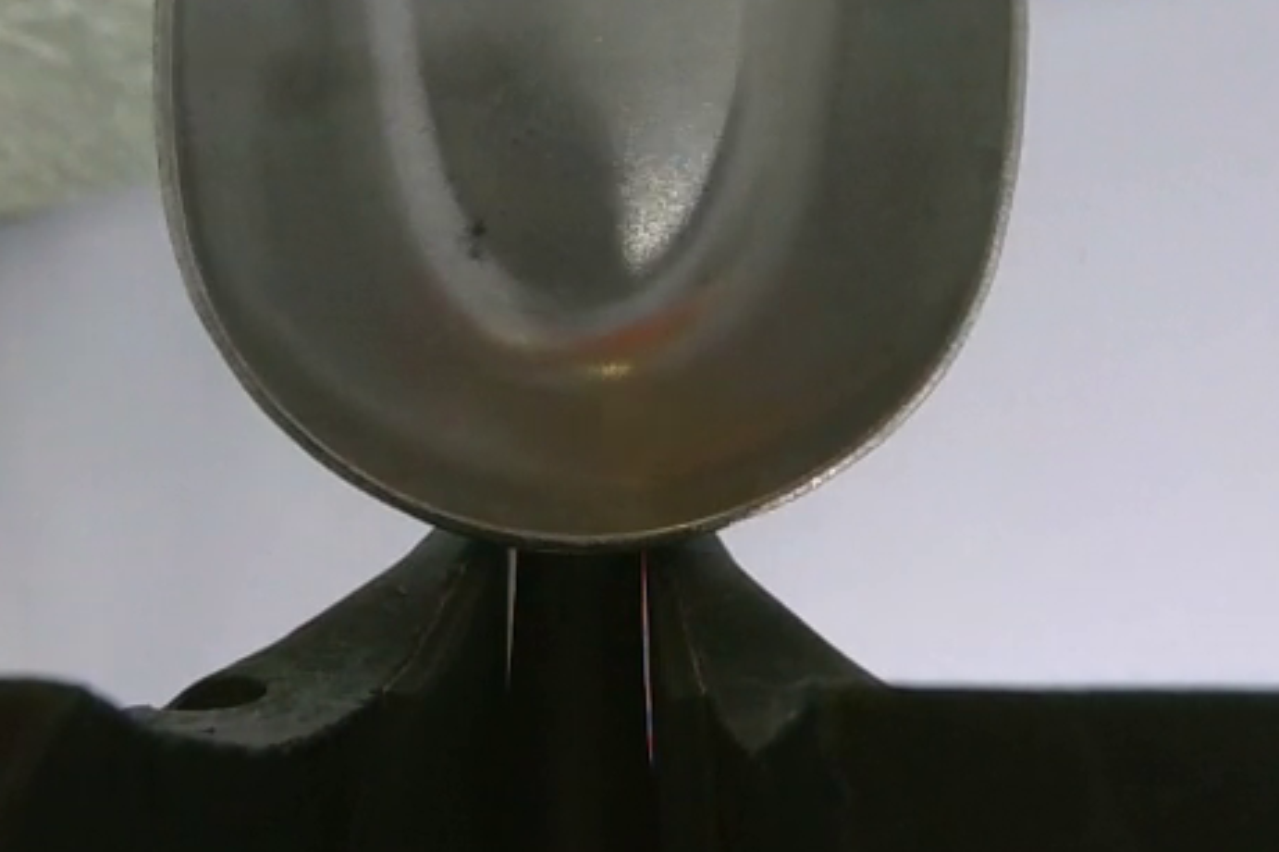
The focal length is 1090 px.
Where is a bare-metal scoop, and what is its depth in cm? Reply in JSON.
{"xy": [592, 18], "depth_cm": 13.0}
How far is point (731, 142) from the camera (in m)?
0.13
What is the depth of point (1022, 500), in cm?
42.1
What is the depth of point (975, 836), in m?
0.03
